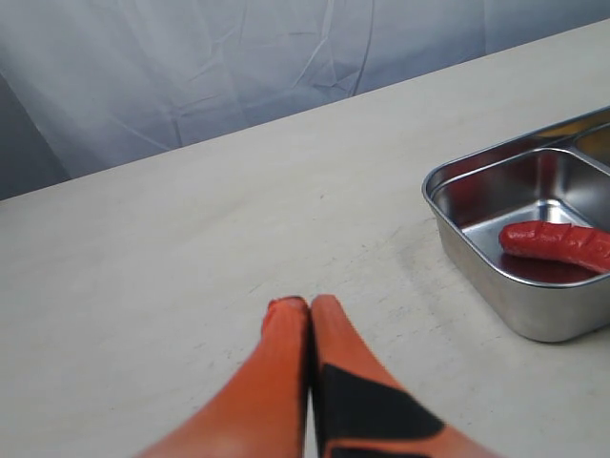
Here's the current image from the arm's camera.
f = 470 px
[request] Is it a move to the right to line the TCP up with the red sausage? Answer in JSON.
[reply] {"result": true}
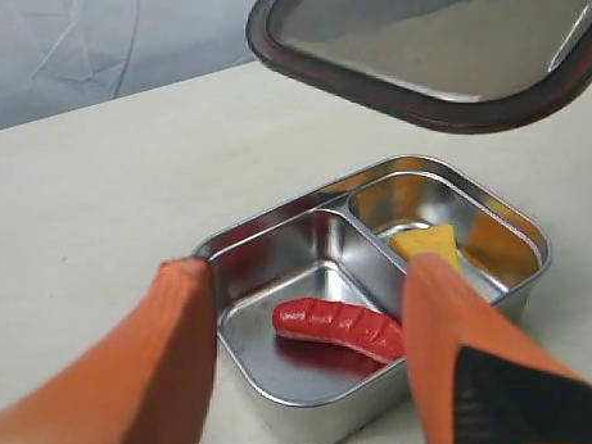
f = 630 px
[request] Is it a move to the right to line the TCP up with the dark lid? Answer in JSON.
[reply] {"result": true}
